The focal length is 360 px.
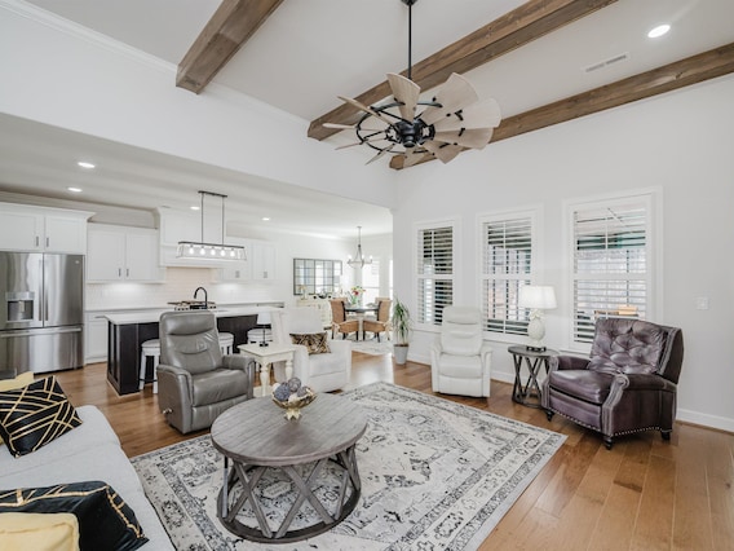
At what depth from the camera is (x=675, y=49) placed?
3.13 metres

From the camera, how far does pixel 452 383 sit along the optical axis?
412 centimetres

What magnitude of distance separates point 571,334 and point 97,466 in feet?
14.6

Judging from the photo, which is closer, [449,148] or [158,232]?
[449,148]

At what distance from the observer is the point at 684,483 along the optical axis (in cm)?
244

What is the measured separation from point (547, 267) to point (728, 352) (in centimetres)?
179

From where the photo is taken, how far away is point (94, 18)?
2.77 m

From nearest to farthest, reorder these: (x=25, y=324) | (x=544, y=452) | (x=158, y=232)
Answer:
(x=544, y=452) < (x=25, y=324) < (x=158, y=232)

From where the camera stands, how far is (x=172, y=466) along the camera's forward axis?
2.65 metres

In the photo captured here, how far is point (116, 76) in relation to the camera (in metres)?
3.11

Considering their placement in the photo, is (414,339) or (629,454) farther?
(414,339)

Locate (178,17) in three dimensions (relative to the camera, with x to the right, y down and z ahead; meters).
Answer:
(-1.43, -1.96, 2.76)

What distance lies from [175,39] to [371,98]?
178cm

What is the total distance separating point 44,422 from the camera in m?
2.12

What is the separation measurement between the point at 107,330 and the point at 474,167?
5967mm

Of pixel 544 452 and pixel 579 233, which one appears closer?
pixel 544 452

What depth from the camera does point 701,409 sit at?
135 inches

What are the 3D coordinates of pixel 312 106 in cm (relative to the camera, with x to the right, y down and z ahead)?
(-63, -194, 417)

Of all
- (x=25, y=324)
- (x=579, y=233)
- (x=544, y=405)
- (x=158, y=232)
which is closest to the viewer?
(x=544, y=405)

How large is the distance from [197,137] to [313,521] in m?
3.48

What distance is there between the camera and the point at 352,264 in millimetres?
9999

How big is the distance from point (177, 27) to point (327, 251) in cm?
791

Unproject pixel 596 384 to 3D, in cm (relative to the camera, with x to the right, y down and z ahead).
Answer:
(195, 93, 304)
